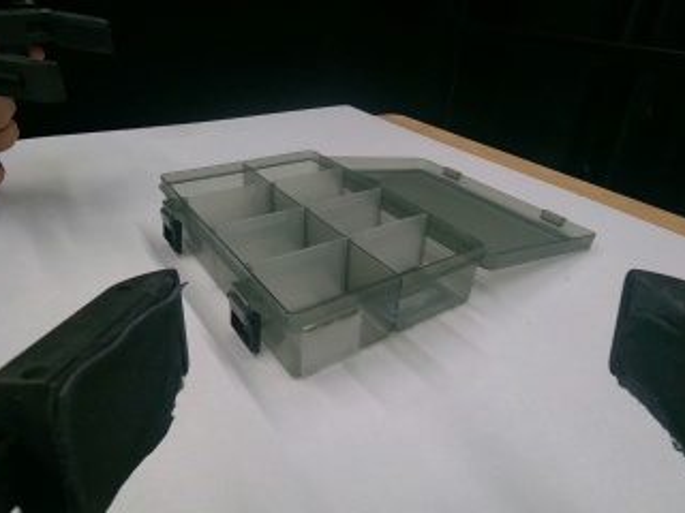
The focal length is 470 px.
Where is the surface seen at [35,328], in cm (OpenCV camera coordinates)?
(-16.5, 3.9, 25.4)

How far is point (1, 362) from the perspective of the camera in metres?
0.232

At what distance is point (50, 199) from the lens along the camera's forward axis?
38.7 cm

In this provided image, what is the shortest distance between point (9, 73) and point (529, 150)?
56.76 inches

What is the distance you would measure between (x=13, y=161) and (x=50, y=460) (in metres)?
0.492

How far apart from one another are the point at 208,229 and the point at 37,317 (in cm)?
10.5

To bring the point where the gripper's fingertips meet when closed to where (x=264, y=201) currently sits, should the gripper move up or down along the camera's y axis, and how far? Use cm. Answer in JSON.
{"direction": "up", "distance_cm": 4.8}

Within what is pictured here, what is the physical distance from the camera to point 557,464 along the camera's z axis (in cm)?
19.2

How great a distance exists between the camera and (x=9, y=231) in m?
0.342

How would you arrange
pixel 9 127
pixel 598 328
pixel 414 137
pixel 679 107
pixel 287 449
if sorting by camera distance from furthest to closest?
pixel 679 107 → pixel 414 137 → pixel 9 127 → pixel 598 328 → pixel 287 449

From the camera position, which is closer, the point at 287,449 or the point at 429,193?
the point at 287,449

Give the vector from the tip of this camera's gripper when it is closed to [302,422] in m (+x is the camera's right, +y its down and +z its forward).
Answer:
(-0.030, 0.065, 0.094)

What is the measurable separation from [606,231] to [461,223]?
13.1 cm

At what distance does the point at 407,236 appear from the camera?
0.975 feet

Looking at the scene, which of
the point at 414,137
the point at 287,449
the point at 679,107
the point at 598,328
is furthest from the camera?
the point at 679,107

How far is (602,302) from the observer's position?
0.298 meters

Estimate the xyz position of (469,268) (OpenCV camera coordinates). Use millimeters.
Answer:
(75, 7, 269)

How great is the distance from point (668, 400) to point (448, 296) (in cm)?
19.7

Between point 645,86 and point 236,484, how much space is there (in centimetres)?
166.2

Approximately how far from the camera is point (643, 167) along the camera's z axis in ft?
4.898

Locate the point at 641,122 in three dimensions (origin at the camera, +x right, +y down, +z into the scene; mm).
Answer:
(948, -425, 1434)

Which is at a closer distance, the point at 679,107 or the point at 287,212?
the point at 287,212

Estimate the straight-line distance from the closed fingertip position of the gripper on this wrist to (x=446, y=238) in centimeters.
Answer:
18.8

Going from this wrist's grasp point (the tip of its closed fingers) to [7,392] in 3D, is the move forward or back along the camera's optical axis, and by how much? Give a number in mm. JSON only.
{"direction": "back", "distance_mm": 57}

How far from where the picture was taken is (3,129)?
1.143ft

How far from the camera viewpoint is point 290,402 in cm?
21.5

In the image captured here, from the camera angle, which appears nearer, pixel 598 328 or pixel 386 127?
pixel 598 328
